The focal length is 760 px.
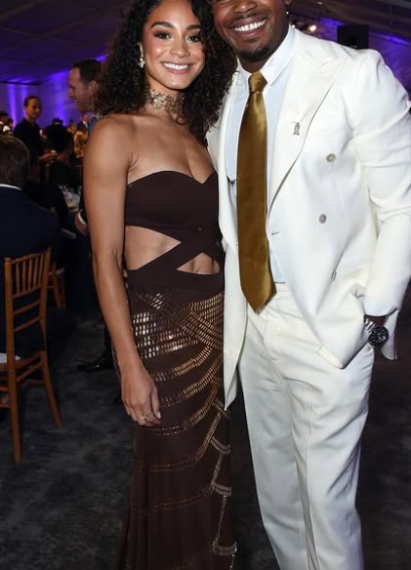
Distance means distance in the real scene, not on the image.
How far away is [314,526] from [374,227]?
696 millimetres

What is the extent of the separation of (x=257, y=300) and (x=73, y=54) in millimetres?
21239

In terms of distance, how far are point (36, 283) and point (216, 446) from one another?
1.67m

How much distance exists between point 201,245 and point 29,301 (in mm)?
1730

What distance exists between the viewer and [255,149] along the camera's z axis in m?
1.68

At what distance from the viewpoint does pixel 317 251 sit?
5.41 feet

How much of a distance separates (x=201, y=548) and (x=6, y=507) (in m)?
1.19

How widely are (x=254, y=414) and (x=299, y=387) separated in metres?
0.22

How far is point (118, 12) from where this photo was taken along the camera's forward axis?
1816cm

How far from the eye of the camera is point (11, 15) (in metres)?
15.5

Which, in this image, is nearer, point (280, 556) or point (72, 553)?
point (280, 556)

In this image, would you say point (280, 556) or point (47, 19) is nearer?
point (280, 556)

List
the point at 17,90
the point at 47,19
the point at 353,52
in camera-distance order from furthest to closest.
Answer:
the point at 17,90 > the point at 47,19 > the point at 353,52

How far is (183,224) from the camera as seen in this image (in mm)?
1821

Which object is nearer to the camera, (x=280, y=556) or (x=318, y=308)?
(x=318, y=308)

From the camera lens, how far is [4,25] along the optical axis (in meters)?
16.3

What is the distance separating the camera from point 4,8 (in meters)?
15.0

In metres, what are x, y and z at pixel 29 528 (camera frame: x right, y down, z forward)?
(-0.61, 0.84, 2.63)

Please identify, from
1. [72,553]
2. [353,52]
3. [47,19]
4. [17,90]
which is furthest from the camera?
[17,90]

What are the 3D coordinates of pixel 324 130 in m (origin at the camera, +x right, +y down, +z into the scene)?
(0.25, -0.33, 1.60)

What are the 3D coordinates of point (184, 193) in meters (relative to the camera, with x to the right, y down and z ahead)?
(-0.05, -0.22, 1.80)

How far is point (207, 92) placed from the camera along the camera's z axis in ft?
6.35

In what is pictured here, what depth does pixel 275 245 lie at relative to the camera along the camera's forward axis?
66.4 inches
